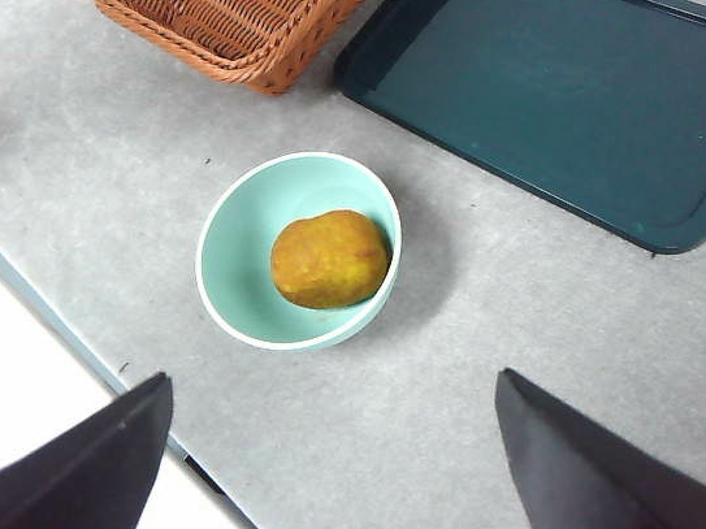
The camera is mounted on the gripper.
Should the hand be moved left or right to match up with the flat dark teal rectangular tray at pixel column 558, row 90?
right
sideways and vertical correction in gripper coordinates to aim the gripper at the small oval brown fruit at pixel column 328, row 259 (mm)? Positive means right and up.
-4, -52
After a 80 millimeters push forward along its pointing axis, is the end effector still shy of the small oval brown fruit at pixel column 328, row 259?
yes
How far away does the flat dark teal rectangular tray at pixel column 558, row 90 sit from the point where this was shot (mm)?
381
